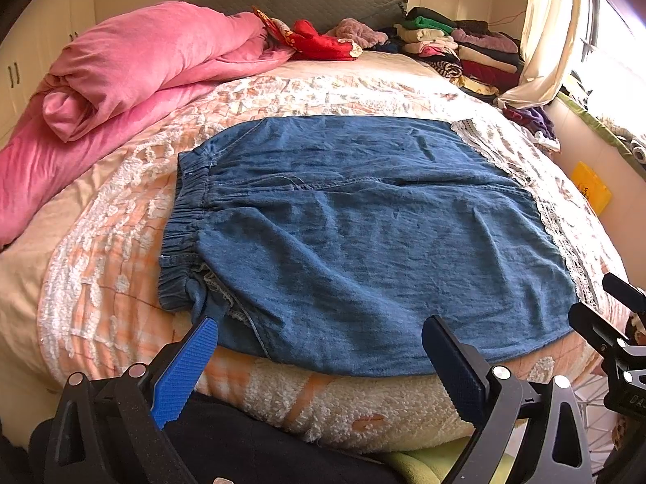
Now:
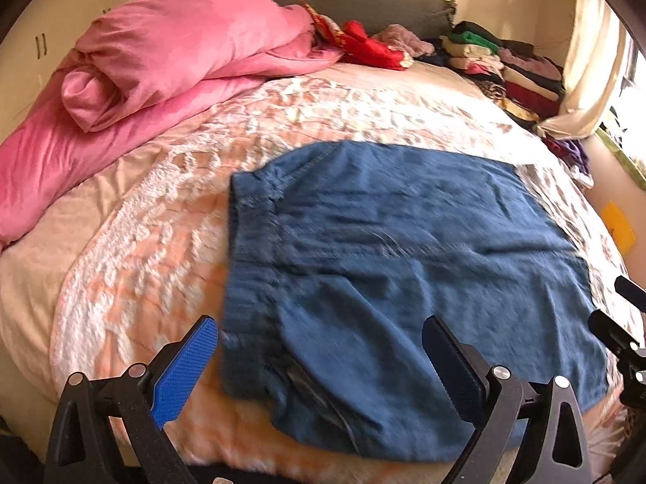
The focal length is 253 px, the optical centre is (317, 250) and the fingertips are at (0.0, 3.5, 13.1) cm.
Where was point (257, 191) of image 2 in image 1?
[197, 163]
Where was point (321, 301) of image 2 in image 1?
[233, 224]
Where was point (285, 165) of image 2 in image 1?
[219, 142]
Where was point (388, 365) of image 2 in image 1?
[286, 266]
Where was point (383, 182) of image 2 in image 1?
[300, 142]
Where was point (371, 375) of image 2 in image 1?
[271, 275]
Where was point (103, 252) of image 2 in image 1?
[82, 229]
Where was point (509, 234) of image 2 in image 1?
[425, 167]
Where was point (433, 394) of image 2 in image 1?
[335, 295]
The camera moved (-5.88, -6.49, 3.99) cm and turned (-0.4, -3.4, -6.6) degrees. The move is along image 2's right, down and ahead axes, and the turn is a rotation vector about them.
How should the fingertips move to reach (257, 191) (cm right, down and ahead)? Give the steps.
Same point in image 1: (197, 163)
Lens distortion: too large to triangulate
Estimated depth ≈ 23.3 cm
Right of the camera ≈ -5.7 cm
Down from the camera ≈ -5.6 cm
Offset = (right, down, depth) - fingertips = (-5.7, -5.6, 23.3) - (0.0, 3.5, 13.1) = (-5.7, -9.1, 10.2) cm
Is that point where the fingertips would close? no
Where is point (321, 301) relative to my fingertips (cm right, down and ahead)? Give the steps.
Same point in image 1: (233, 224)
Lens distortion: small
Corrected for the turn = (233, 224) rotated by (0.4, 3.4, 6.6) degrees = (253, 214)
Disparity in y = 214 - 301 = -87 px
Pixels from centre = 214 - 250 = -36 px
Depth = (focal length · move down - pixels from centre · move ahead) / disparity = (253 · (-6.49) - (-36) · 3.99) / (-87) = (-1641.97 - (-143.64)) / (-87) = -1498.33 / (-87) = 17.2 cm
Right of the camera = (x - centre x) · depth / focal length = (321 - 317) · 17.2 / 253 = 0.3 cm
Down from the camera = (y - centre y) · depth / focal length = (301 - 250) · 17.2 / 253 = 3.5 cm
Offset = (right, down, depth) - fingertips = (0.3, 3.5, 17.2) - (0.0, 3.5, 13.1) = (0.3, 0.0, 4.1) cm
Is that point where the fingertips would close? no
